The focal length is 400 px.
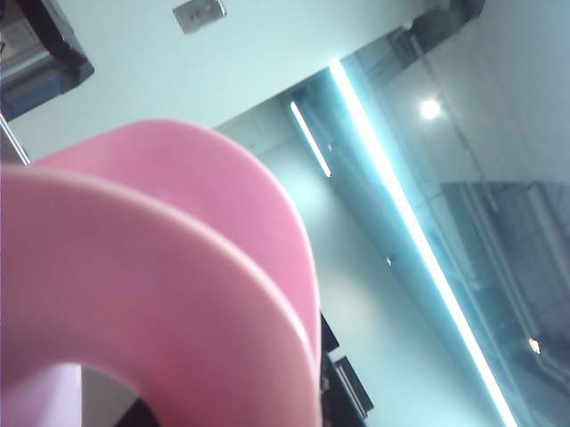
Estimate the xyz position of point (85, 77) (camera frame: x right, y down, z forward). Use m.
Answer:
(-0.550, -0.361, 1.093)

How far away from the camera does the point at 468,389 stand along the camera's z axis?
4469mm

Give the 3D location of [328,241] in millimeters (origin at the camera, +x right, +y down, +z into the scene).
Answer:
(512, 395, 5434)

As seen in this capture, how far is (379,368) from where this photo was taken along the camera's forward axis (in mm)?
4590

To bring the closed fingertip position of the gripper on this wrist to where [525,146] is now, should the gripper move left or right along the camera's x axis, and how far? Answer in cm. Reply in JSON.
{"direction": "right", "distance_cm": 168.9}

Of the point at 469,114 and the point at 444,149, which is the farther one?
the point at 444,149

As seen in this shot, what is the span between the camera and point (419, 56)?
342.4cm

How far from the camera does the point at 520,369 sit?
402.7cm

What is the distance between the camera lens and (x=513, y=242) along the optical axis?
11.969ft

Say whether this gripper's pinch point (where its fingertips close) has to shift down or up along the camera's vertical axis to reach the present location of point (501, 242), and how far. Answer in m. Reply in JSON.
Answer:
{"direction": "down", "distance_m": 0.245}

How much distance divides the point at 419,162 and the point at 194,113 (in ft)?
9.306

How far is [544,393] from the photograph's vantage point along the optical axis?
385.4 cm

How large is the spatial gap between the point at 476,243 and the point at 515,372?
51.89 inches

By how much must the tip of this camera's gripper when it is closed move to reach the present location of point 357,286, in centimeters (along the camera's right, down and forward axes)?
(86.1, 89.6, 502.0)

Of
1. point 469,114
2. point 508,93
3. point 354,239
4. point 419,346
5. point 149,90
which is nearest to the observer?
point 149,90

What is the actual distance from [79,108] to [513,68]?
258.3 centimetres

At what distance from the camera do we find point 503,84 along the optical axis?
2.795 m

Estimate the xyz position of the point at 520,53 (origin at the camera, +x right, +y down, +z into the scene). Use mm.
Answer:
(1434, -987, 2530)

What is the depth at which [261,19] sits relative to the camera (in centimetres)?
211.2

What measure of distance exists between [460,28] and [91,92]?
2.461 meters

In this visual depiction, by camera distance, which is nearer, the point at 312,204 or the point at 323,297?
the point at 323,297

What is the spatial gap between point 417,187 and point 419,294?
134.9 cm

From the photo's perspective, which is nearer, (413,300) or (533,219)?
(533,219)

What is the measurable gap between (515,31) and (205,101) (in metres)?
1.924

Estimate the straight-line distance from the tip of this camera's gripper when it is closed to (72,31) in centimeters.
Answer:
117.1

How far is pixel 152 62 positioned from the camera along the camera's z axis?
197.1 cm

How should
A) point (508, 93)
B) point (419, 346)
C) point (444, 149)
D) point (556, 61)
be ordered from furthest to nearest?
point (419, 346) → point (444, 149) → point (508, 93) → point (556, 61)
